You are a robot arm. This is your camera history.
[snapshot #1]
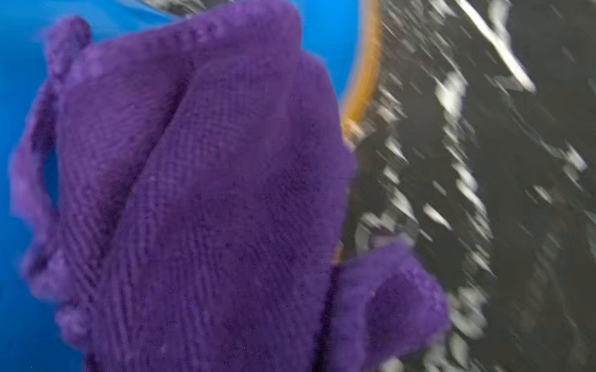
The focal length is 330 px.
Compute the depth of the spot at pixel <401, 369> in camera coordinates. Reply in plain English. Depth: 20.0cm.
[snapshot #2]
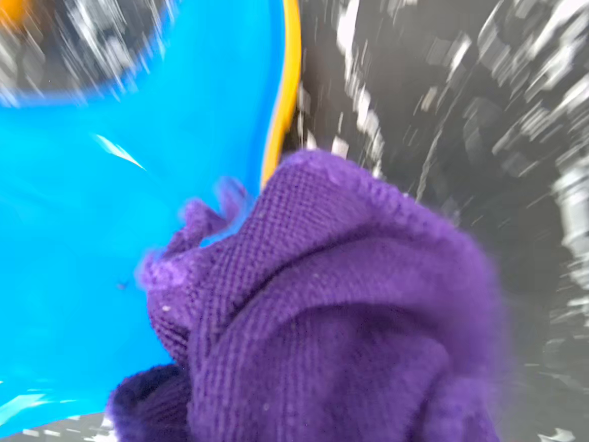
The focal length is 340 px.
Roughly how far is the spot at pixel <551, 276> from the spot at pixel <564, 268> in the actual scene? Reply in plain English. Approximately 0.8cm.
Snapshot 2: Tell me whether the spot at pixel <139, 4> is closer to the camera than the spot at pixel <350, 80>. Nope.
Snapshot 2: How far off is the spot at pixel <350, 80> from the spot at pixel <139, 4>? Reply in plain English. roughly 19.5cm
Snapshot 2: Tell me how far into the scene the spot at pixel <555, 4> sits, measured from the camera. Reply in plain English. That's 20.4cm.
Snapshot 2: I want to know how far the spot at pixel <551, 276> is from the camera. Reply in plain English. That's 18.8cm.
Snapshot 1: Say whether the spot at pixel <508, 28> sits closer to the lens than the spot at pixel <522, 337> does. Nope.
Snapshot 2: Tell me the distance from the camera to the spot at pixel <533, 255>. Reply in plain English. The spot at pixel <533, 255> sits about 19.1cm away.
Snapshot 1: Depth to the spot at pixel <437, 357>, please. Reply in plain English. That's 20.4cm.
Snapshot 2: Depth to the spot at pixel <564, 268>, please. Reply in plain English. It's roughly 18.6cm from the lens.
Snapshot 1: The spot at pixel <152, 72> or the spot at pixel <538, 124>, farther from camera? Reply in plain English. The spot at pixel <538, 124>, by depth.
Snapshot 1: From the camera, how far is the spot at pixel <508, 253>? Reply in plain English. The camera is 22.5cm from the spot at pixel <508, 253>.
